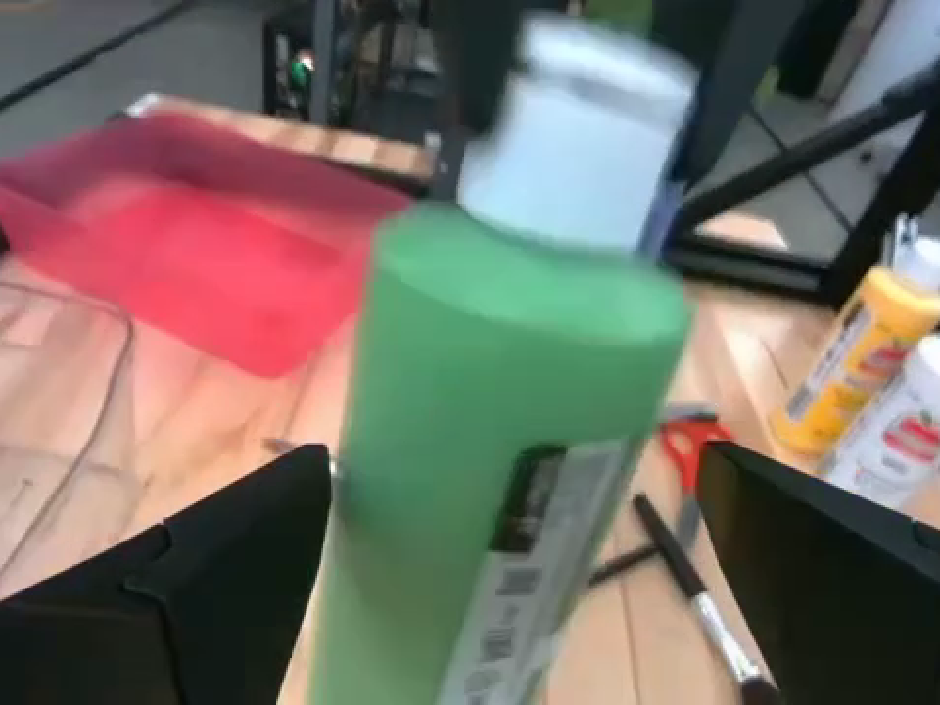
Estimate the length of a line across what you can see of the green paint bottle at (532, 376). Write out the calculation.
Real size ≈ 4.3 cm
Opposite edges: (358, 345), (661, 400)
Size in pixels = √((661 − 358)² + (400 − 345)²) = 308 px
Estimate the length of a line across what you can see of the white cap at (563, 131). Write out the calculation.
Real size ≈ 2.3 cm
Opposite edges: (501, 108), (662, 168)
Size in pixels = √((662 − 501)² + (168 − 108)²) = 172 px
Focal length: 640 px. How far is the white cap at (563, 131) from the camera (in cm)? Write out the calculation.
Distance from the camera = focal length × real size / size in pixels = 640 × 2.3 / 172 = 8.6 cm
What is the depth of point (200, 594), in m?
0.06
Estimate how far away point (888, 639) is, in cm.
6.6
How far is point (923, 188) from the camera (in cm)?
55.9
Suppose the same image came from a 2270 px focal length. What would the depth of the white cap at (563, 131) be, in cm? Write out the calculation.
Distance from the camera = focal length × real size / size in pixels = 2270 × 2.3 / 172 = 30.4 cm
